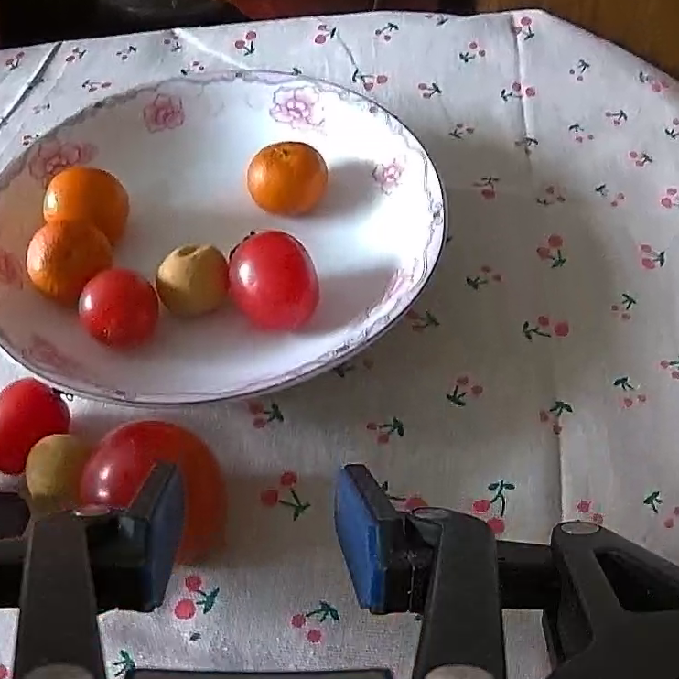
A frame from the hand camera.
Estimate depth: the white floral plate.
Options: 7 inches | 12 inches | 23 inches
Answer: 12 inches
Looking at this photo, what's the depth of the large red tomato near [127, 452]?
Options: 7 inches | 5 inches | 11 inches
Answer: 7 inches
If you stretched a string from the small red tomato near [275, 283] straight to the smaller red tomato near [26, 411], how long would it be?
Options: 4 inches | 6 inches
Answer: 4 inches
